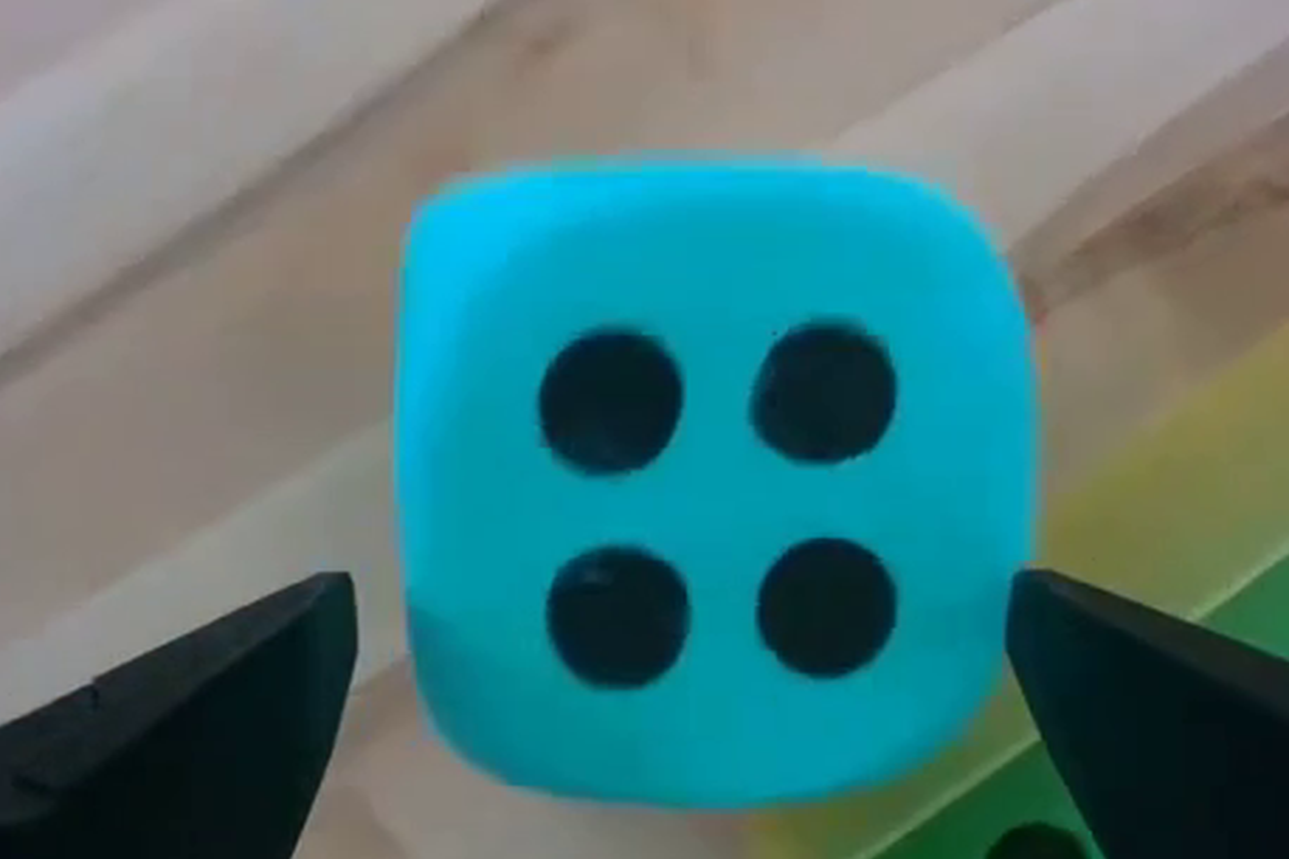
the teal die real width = 7.4 centimetres
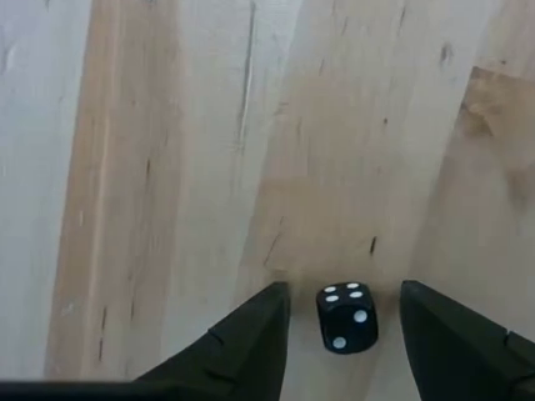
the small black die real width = 1.5 centimetres
